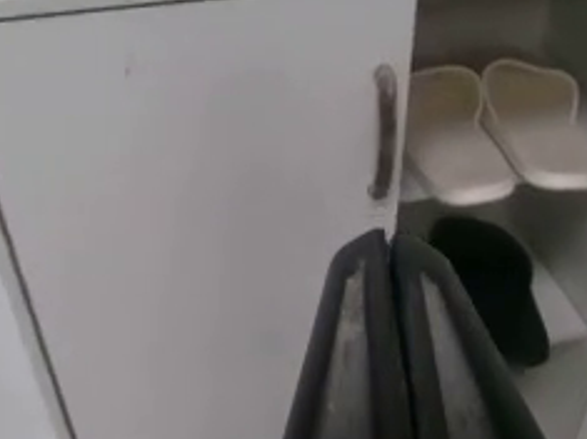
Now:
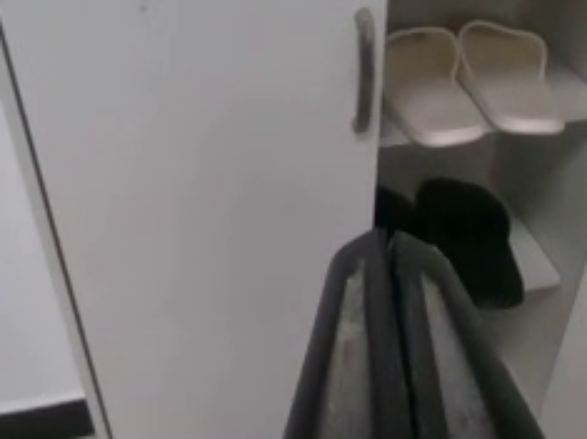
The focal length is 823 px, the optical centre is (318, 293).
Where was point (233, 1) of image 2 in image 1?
[234, 59]
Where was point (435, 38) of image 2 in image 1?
[456, 78]
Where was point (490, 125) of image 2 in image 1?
[519, 179]
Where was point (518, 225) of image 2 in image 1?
[542, 272]
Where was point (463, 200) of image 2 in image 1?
[481, 241]
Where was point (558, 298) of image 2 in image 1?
out of view
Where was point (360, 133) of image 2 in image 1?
[379, 198]
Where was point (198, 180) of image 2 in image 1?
[194, 253]
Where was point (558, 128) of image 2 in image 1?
out of view
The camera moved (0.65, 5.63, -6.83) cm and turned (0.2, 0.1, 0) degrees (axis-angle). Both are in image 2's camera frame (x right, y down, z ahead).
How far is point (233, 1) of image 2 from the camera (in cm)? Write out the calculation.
In image 1: (234, 59)
Lens distortion: small
With the camera's turn undone = (234, 59) rotated by (-0.2, -0.1, 0) degrees = (233, 62)
Parallax in y = 62 − 1 = 61 px
Pixels from centre = 62 − 293 = -231 px
Depth = (focal length × move down − pixels from centre × move ahead) / parallax = (823 × 5.63 − (-231) × (-6.83)) / 61 = (4633.49 − 1577.73) / 61 = 3055.76 / 61 = 50.1 cm
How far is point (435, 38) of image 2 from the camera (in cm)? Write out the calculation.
In image 1: (456, 78)
Lens distortion: small
With the camera's turn undone = (456, 78) rotated by (-0.2, -0.1, 0) degrees = (454, 81)
Parallax in y = 81 − 38 = 43 px
Pixels from centre = 81 − 293 = -212 px
Depth = (focal length × move down − pixels from centre × move ahead) / parallax = (823 × 5.63 − (-212) × (-6.83)) / 43 = (4633.49 − 1447.96) / 43 = 3185.53 / 43 = 74.1 cm
